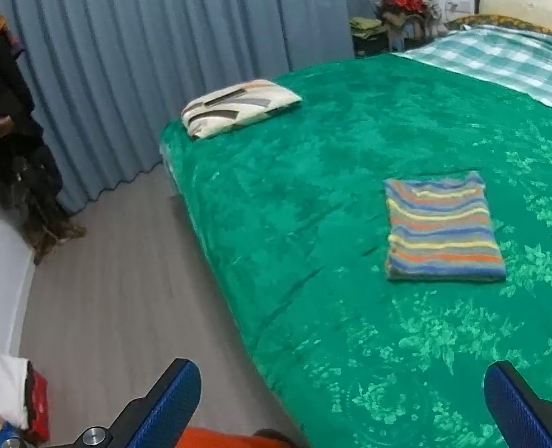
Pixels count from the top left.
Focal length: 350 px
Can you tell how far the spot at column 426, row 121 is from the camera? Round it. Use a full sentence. The distance between the camera and the spot at column 426, row 121 comes out to 0.9 metres.
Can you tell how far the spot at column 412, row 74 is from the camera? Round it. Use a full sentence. The distance between the camera and the spot at column 412, row 74 comes out to 1.3 metres.
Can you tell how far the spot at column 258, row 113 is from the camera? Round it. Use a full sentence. The distance between the camera and the spot at column 258, row 113 comes out to 1.1 metres.
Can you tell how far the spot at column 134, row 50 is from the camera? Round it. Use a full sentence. The distance between the camera and the spot at column 134, row 50 comes out to 1.8 metres.
